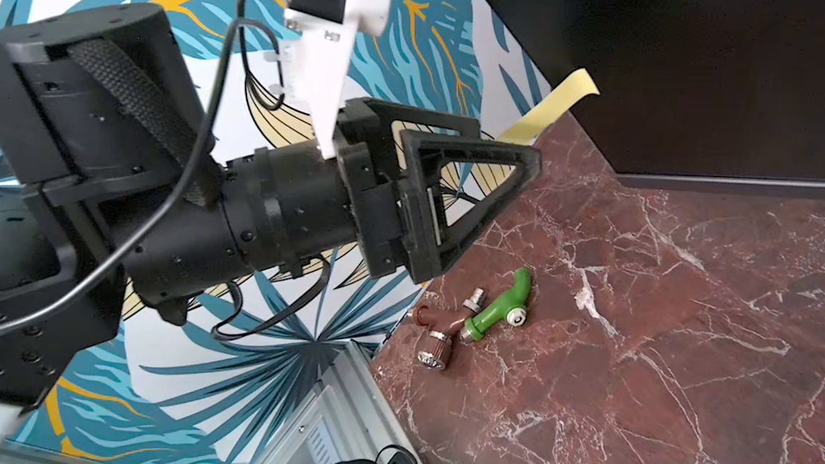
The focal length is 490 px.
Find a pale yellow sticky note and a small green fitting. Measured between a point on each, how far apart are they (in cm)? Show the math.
Pale yellow sticky note: pixel (579, 86), depth ≈ 27.5 cm
Small green fitting: pixel (507, 308), depth ≈ 56.9 cm
Offset in the image plane ≈ 15.9 cm
Depth offset = 56.9 - 27.5 = 29.4 cm
Straight-line distance = √(offset in the image plane² + depth offset²) = √(15.9² + 29.4²) = 33.4 cm
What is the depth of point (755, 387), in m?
0.398
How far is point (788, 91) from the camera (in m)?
0.218
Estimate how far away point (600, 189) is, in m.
0.594
